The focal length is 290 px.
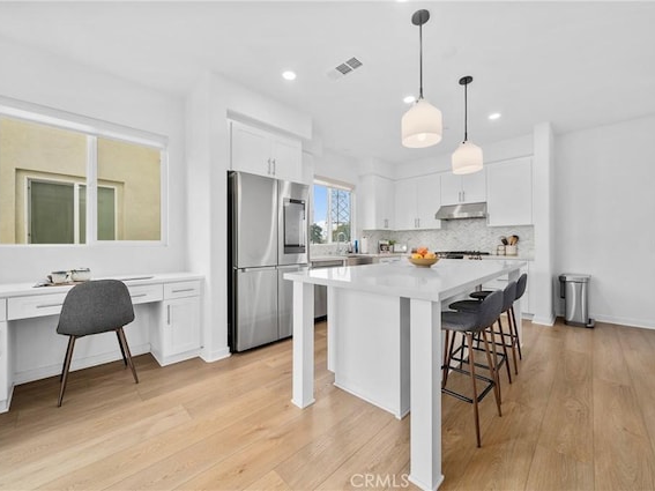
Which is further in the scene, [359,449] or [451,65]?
[451,65]

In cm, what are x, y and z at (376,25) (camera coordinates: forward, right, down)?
(218, 37, -166)

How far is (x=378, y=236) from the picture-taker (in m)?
6.02

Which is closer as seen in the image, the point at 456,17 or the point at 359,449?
the point at 359,449

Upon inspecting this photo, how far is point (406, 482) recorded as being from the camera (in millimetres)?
1372

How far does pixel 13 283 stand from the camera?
7.97 ft

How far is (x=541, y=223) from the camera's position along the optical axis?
3.96 meters

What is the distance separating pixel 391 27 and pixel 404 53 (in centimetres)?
36

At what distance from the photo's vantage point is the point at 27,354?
8.10 feet

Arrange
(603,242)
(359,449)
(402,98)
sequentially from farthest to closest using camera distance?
1. (603,242)
2. (402,98)
3. (359,449)

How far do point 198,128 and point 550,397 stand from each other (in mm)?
3926

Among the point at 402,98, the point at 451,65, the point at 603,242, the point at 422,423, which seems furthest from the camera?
the point at 603,242

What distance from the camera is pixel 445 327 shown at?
1692mm

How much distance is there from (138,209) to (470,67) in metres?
3.70

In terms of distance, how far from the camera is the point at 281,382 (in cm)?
238

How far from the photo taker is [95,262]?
2.83 meters

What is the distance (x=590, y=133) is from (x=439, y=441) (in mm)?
4939

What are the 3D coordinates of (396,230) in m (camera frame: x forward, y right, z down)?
(6.11, 1.49, -0.32)

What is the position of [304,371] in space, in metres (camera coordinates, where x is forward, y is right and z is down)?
(2.02, -0.16, 0.88)

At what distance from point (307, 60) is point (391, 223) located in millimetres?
3841

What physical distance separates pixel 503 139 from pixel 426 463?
4.82 meters

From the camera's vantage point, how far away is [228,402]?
2.11m

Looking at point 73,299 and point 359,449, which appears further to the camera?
point 73,299
